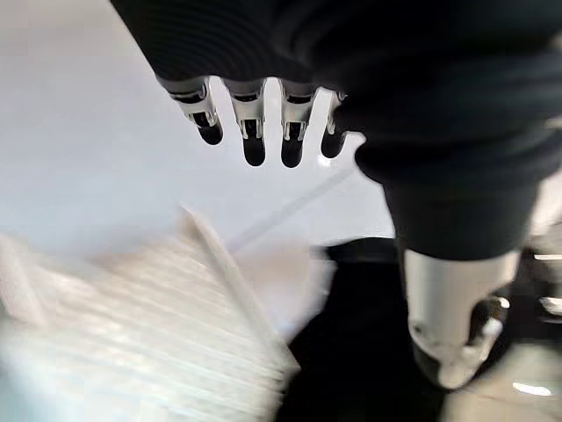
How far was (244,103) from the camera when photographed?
0.14m

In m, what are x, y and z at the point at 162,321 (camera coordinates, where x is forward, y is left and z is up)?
(0.195, 0.088, -0.068)

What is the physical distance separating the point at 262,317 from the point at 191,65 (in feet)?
0.63

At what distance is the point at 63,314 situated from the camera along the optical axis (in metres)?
0.18

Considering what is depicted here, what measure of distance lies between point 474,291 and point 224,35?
0.282 ft

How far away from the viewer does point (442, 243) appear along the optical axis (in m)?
0.06

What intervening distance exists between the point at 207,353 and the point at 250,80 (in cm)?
19.4

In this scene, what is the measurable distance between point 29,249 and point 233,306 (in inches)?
6.51

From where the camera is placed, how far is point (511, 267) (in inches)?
2.61

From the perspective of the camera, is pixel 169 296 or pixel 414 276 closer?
pixel 414 276

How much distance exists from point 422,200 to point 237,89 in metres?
0.10

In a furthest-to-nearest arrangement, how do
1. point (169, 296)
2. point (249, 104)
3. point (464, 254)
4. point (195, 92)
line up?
point (169, 296) > point (249, 104) > point (195, 92) > point (464, 254)

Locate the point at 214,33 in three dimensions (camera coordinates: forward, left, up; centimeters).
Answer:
(6.2, 1.6, 4.3)

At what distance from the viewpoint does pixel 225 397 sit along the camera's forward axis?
0.21m

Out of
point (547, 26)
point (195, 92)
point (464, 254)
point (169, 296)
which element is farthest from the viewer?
point (169, 296)

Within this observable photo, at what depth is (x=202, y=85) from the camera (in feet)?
0.34

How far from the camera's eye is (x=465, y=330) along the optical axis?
0.254 ft

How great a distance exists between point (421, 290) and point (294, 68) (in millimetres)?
67

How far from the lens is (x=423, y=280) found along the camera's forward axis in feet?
0.24

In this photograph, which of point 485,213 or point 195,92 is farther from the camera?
point 195,92

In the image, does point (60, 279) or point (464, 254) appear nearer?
point (464, 254)

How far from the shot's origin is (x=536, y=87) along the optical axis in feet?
0.13

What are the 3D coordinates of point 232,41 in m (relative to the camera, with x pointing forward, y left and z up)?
(0.063, 0.012, 0.042)
